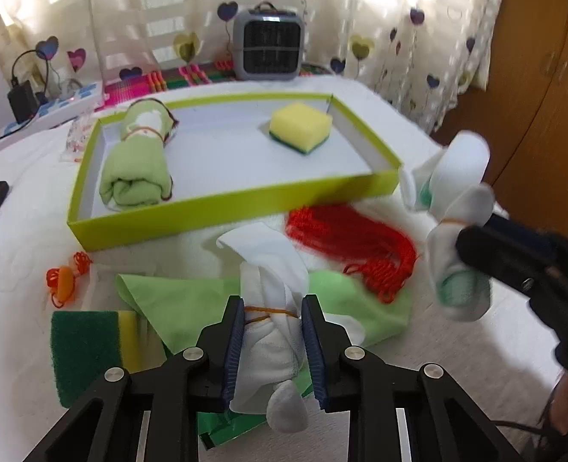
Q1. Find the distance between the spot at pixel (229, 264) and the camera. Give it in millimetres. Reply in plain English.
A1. Around 176 mm.

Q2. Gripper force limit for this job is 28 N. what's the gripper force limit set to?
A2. 28 N

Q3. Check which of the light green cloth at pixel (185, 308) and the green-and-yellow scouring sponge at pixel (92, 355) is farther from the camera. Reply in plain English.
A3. The light green cloth, it's more distant.

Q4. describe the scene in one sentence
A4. A black gripper is over a rolled white cloth on a white-covered table, with sponges, green cloth, a red stringy bundle and a lime-edged tray around it.

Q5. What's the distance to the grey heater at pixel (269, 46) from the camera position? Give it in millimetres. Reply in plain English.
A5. Roughly 351 mm from the viewpoint.

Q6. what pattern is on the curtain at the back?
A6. colored hearts

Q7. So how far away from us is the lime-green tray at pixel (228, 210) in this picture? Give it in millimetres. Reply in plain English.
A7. About 179 mm from the camera.

